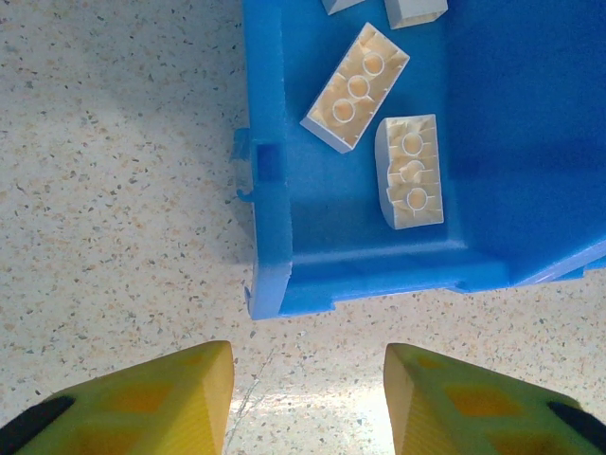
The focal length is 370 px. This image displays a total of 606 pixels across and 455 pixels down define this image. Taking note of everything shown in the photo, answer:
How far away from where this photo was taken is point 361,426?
0.807ft

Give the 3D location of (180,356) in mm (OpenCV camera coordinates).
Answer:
(-27, 28, 80)

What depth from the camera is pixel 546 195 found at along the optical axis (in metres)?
0.157

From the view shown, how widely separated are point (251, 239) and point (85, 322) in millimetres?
103

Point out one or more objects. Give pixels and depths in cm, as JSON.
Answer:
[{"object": "speckled tabletop", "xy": [115, 190], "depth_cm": 20.2}]

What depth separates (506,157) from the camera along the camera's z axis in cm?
17.9

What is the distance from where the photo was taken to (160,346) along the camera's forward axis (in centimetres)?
21.3

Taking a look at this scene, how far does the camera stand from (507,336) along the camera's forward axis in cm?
26.8

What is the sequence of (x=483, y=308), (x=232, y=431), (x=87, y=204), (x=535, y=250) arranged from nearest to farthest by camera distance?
(x=535, y=250)
(x=87, y=204)
(x=232, y=431)
(x=483, y=308)

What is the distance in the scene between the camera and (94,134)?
7.80 inches

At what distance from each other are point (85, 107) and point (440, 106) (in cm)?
20.6

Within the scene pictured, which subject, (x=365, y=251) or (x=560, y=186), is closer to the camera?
(x=560, y=186)

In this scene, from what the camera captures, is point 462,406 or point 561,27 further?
point 561,27

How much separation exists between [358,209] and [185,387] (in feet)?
0.582

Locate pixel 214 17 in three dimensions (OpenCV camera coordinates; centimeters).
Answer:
(-5.0, -11.9, 20.8)

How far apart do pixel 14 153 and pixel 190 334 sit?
0.135 meters

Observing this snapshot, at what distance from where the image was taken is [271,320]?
0.227m

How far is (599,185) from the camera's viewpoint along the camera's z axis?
13.6 cm
